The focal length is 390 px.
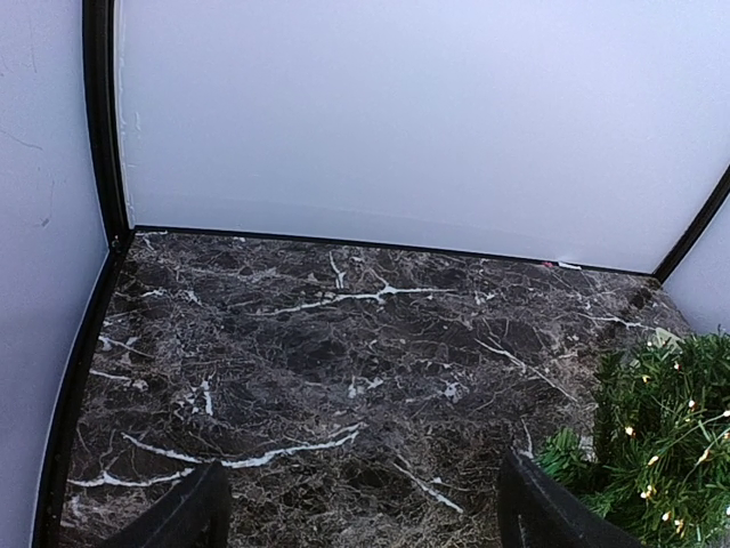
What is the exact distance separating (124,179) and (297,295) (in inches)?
11.61

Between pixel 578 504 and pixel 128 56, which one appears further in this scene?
pixel 128 56

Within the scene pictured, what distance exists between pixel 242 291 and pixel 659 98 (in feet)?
2.431

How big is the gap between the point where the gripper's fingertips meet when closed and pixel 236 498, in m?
0.263

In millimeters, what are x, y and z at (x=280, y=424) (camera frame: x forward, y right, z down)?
(352, -72, 141)

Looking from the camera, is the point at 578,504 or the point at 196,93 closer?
the point at 578,504

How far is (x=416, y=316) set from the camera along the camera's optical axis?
1.640 ft

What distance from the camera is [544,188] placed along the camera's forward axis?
594 mm

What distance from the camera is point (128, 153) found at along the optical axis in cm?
44.6

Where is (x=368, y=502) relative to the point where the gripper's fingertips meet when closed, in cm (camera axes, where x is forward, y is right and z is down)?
(22.1, 1.0, 15.1)

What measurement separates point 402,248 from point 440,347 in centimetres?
18.6

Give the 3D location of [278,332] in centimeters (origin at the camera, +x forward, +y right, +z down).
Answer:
(43.1, -8.6, 6.4)

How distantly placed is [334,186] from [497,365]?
0.326 m

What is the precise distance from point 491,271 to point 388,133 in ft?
0.912

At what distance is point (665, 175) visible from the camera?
606mm

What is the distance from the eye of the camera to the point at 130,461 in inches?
11.14

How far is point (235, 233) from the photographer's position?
0.538 meters

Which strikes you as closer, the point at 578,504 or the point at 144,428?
the point at 578,504

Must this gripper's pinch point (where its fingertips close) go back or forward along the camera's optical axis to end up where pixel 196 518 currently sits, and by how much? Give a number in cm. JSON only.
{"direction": "back", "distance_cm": 2.2}

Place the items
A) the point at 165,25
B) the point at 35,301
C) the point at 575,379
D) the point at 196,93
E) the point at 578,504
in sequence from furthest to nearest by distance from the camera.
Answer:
the point at 575,379 → the point at 196,93 → the point at 165,25 → the point at 35,301 → the point at 578,504

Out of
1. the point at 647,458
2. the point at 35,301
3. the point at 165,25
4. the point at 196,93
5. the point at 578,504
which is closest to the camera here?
the point at 578,504

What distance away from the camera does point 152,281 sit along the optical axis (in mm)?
436

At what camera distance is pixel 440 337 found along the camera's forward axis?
483 mm

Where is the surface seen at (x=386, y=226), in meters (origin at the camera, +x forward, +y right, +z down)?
(0.601, 0.047, -0.076)

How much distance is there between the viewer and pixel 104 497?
0.825 feet

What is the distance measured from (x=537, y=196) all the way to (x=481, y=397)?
0.364 metres

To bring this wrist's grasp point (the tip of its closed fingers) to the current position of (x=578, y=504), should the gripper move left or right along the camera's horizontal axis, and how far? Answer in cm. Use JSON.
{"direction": "right", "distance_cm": 4.3}
